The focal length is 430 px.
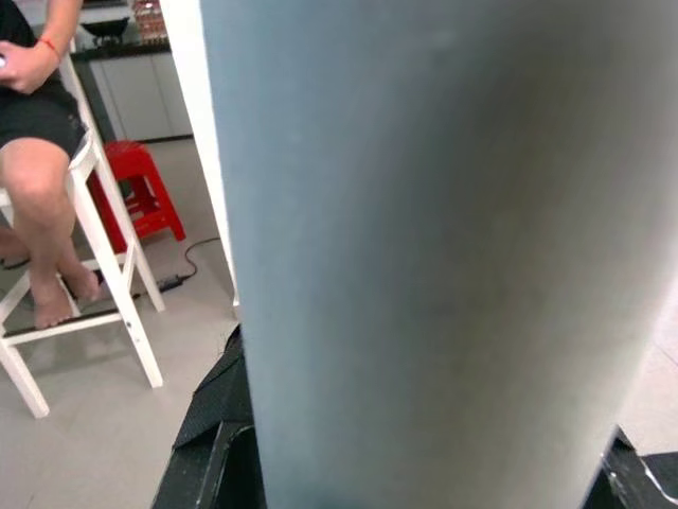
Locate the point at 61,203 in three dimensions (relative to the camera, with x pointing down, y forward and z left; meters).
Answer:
(-0.093, 0.880, 0.578)

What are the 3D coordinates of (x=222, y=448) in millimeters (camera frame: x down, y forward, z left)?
(30, 63, 17)

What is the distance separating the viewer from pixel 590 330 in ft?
0.164

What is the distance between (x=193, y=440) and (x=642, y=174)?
0.070 meters

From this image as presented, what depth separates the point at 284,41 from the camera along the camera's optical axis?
0.043 meters

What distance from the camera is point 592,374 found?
0.174ft

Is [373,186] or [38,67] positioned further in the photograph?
[38,67]

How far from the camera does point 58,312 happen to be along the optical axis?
108.5 centimetres

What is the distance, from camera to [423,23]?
0.132 ft

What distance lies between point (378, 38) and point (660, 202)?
0.115 ft

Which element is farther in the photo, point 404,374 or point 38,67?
point 38,67

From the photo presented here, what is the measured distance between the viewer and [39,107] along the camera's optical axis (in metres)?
0.887

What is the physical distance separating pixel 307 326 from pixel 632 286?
3.9 centimetres

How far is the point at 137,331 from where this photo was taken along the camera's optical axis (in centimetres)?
112.1

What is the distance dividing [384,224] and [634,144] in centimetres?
2.7

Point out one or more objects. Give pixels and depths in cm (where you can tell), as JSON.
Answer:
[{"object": "red stool", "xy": [143, 191]}, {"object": "leg", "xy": [425, 244], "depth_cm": 4.6}]

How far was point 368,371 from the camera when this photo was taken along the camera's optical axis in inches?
2.10
